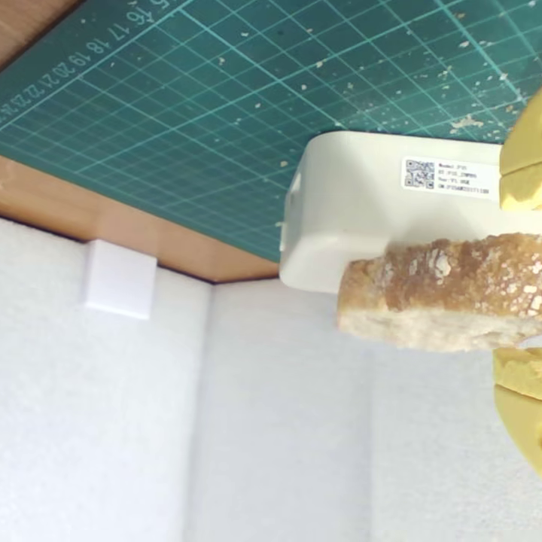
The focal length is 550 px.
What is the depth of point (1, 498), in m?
0.471
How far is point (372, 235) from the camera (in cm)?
26.7
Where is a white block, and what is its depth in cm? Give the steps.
Position in the image: (119, 279)
Endpoints: (113, 312), (124, 248)
Apparent span = √((124 − 113)² + (312 − 248)²) = 65 px
True span ≈ 6.4 cm
Distance from the camera = focal length × true span / apparent span = 550 × 6.4 / 65 = 54.2 cm
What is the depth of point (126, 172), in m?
0.363
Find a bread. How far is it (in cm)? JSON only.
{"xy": [446, 296], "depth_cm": 22.1}
